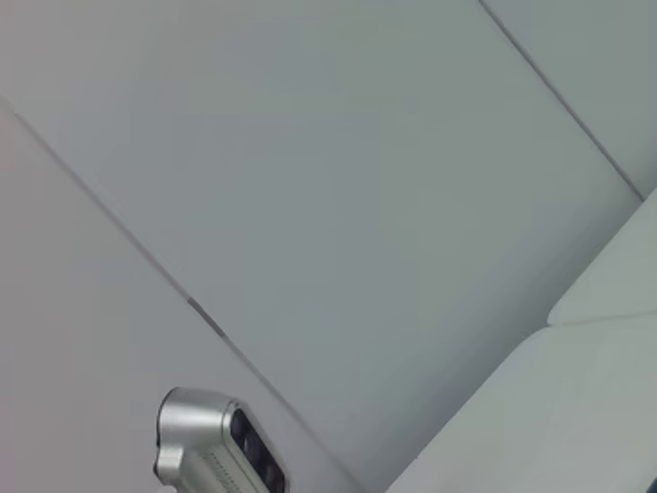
### Estimate how far from the lens pixel (227,274) is. Reply in plain English.
It's 955 mm away.

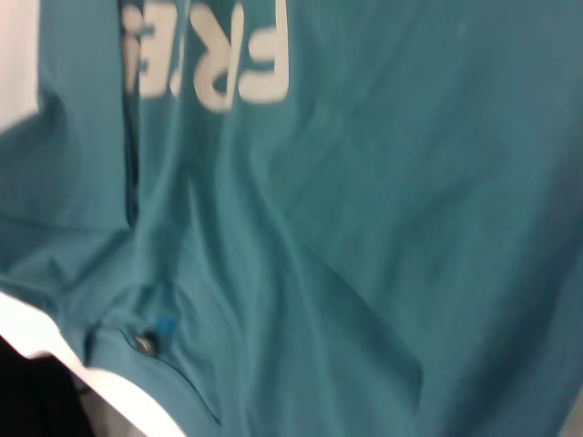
### Estimate how far from the lens pixel (260,327) is. Reply in plain English.
It's 276 mm away.

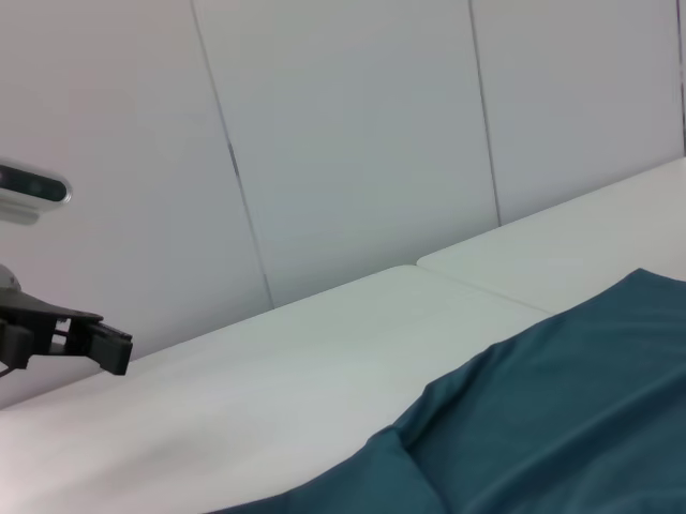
### Estimate how far from the lens pixel (556,317) is. Reply in plain English.
It's 665 mm away.

